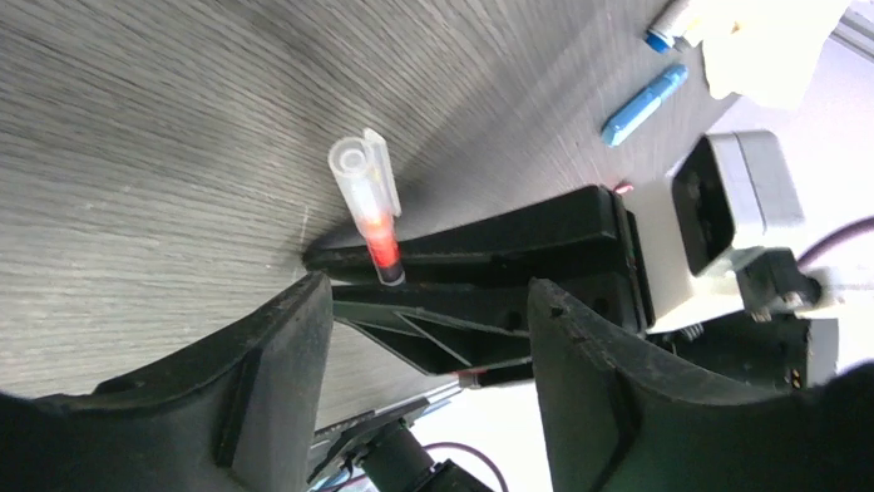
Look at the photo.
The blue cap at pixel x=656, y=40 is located 23.7 cm from the end effector's fingertips.
